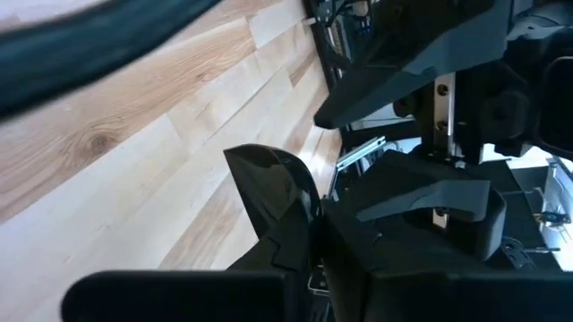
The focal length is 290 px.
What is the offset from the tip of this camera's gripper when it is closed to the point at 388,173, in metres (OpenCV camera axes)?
(0.043, -0.014, 0.044)

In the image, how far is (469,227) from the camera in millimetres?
171

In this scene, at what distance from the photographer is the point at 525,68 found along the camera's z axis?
0.131m

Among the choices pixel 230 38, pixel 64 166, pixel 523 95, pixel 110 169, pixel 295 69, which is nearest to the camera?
pixel 523 95

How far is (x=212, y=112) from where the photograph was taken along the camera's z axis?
0.294 metres

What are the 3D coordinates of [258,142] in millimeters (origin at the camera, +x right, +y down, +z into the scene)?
(-38, -27, 371)

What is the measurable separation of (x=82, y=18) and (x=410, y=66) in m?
0.202

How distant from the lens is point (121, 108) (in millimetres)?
202

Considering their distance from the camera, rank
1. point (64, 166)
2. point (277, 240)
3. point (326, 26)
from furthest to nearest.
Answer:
point (326, 26) > point (64, 166) > point (277, 240)

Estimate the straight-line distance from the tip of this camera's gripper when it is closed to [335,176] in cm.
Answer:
57.1

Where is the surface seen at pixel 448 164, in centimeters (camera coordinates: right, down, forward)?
(8.9, 0.0, 16.1)

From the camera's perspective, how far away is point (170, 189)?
0.764 feet

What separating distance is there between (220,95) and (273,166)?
0.728 feet

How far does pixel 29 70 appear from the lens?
0.509ft

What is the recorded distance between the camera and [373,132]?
74.8 centimetres

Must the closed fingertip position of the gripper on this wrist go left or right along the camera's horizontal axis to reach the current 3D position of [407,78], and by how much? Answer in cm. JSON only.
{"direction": "right", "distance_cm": 3.7}

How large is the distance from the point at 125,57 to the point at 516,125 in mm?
246

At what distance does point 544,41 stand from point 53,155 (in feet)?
0.824

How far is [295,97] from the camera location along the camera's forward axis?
50.7 cm

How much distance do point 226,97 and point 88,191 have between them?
0.584 feet

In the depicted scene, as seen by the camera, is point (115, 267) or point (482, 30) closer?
point (482, 30)

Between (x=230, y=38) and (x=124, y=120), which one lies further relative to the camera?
(x=230, y=38)

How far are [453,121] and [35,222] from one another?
0.228m

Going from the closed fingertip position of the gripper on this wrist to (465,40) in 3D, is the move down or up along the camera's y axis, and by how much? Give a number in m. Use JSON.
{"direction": "up", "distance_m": 0.068}

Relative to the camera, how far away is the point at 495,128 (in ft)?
0.470

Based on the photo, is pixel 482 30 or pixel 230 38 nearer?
pixel 482 30

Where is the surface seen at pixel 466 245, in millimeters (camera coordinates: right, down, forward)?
(107, 49, 173)
